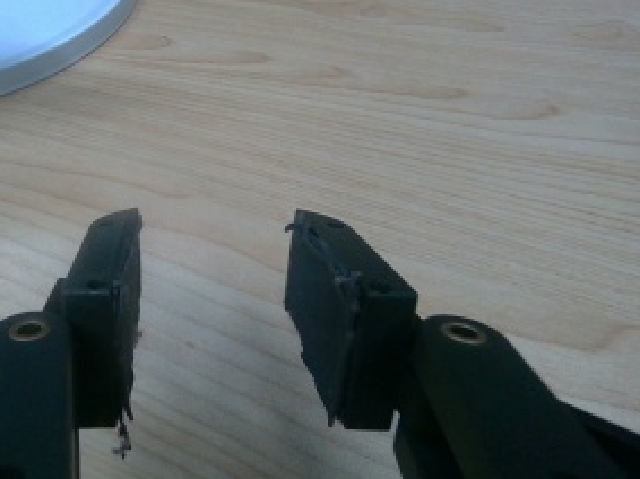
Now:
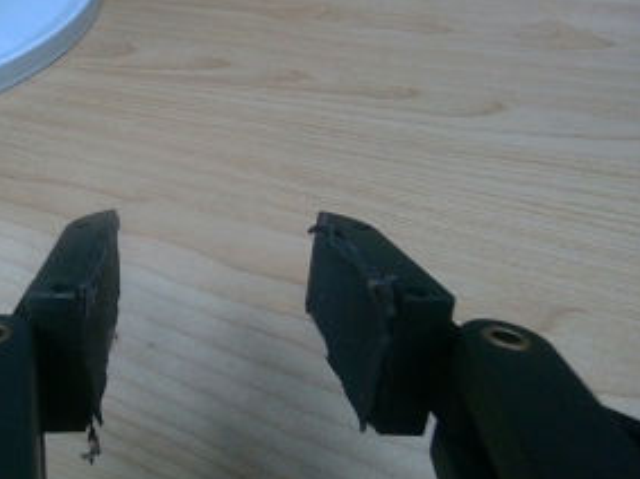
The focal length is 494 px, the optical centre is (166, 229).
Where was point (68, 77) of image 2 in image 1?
[106, 69]
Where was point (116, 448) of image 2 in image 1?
[153, 447]
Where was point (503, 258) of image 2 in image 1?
[556, 270]
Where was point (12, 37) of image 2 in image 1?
[50, 27]
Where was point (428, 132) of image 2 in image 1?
[477, 135]
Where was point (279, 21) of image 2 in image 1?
[321, 16]
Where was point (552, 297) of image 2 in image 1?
[610, 312]
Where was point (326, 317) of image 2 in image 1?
on the gripper
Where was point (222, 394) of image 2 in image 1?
[262, 397]
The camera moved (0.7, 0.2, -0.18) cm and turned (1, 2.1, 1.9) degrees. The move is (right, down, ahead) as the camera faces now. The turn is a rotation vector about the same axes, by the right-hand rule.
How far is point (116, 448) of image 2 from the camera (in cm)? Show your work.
In image 1: (153, 447)
Lens distortion: small
With the camera's turn undone = (153, 447) rotated by (-1, -2.1, -1.9) degrees = (142, 458)
Shift in x = 142 - 116 = 26 px
Pixels from centre = 142 - 166 = -24 px
Depth = (focal length * move right - pixels from centre * move ahead) / shift = (494 * 0.7 - (-24) * (-0.18)) / 26 = (345.8 - 4.32) / 26 = 341.48 / 26 = 13.1 cm
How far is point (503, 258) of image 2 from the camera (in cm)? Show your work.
In image 1: (556, 270)
Lens distortion: small
With the camera's turn undone = (556, 270) rotated by (-1, -2.1, -1.9) degrees = (529, 265)
Shift in x = 529 - 503 = 26 px
Pixels from centre = 529 - 166 = 363 px
Depth = (focal length * move right - pixels from centre * move ahead) / shift = (494 * 0.7 - 363 * (-0.18)) / 26 = (345.8 - (-65.34)) / 26 = 411.14 / 26 = 15.8 cm
